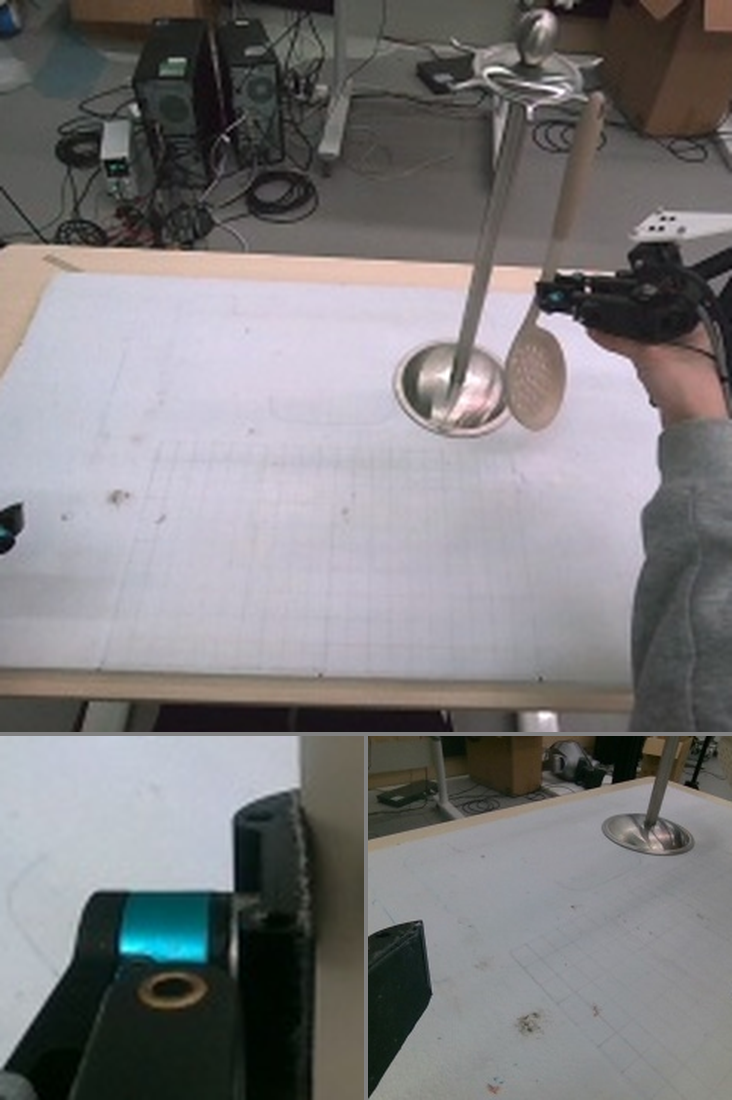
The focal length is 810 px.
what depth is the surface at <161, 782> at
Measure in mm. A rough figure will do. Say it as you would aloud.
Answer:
four hundred fifty-one millimetres
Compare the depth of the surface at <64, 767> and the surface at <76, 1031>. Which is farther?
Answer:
the surface at <64, 767>
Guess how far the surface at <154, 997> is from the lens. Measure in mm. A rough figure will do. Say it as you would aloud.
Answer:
seventy millimetres
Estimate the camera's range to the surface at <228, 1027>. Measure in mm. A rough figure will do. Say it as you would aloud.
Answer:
sixty-five millimetres
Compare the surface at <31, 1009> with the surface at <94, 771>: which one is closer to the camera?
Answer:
the surface at <31, 1009>
